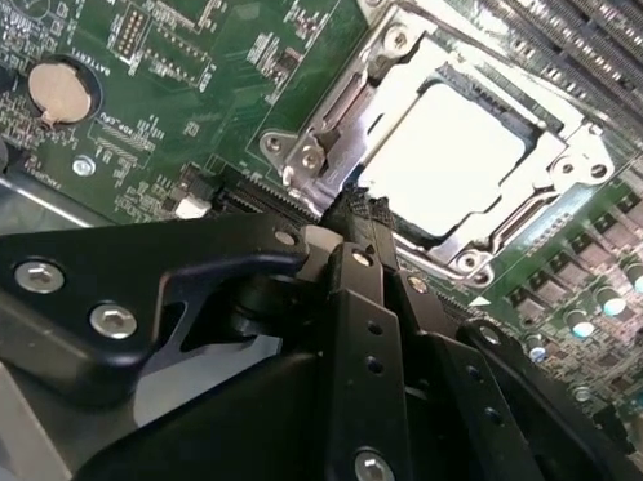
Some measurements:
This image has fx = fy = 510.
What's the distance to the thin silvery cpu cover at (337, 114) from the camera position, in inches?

6.3 inches

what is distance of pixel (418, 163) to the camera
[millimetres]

165 millimetres

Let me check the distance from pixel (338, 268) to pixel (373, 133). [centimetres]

6.5 centimetres

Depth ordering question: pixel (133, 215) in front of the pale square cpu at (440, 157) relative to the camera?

No

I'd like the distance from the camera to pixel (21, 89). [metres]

0.170 metres

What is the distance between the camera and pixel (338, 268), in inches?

4.4 inches

